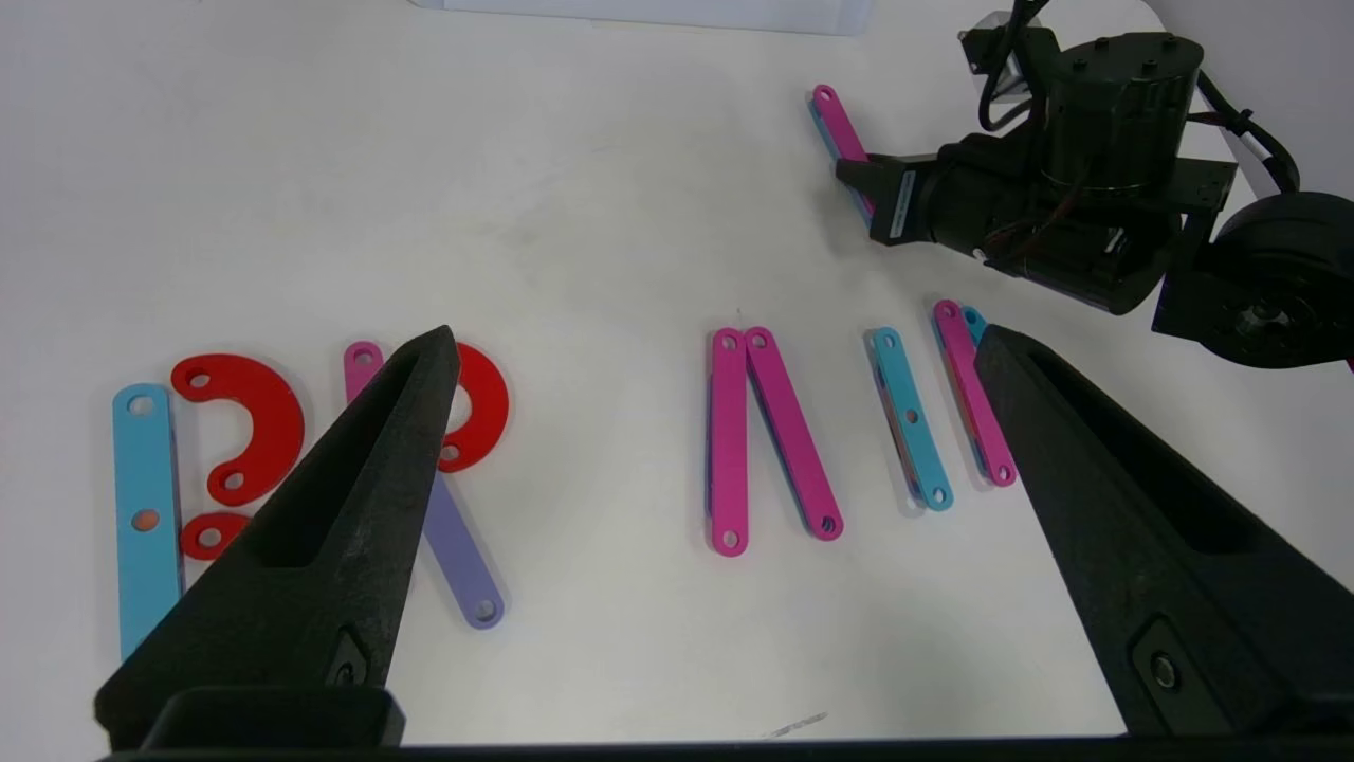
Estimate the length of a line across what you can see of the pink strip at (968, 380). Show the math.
True size ≈ 12.8 cm
Edge pixels: (942, 301), (1004, 485)
Size in pixels = sqrt((1004 - 942)^2 + (485 - 301)^2) = 194 px
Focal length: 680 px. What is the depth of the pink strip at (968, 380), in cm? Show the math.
Distance from the camera = focal length * true size / size in pixels = 680 * 12.8 / 194 = 44.9 cm
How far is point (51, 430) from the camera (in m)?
0.29
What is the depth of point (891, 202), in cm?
40.4
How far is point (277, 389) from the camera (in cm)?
31.5
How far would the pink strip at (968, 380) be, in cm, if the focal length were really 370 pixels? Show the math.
Distance from the camera = focal length * true size / size in pixels = 370 * 12.8 / 194 = 24.4 cm
